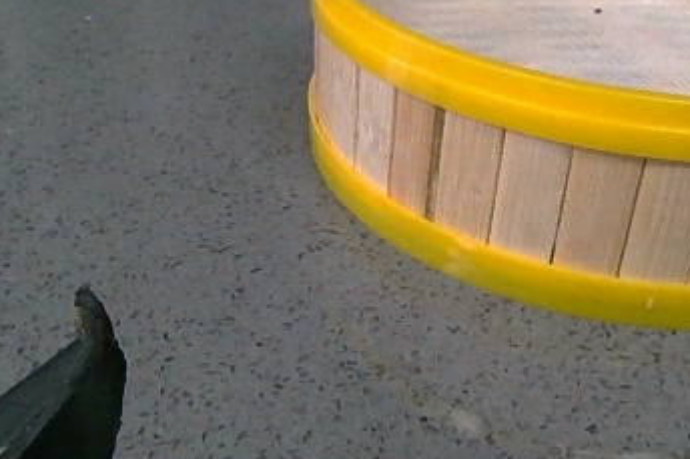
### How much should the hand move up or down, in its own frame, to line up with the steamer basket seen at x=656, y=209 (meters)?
Down: 0.04 meters.

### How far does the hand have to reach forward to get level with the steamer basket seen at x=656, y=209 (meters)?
0.09 meters.

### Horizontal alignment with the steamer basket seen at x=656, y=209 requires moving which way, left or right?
Right.

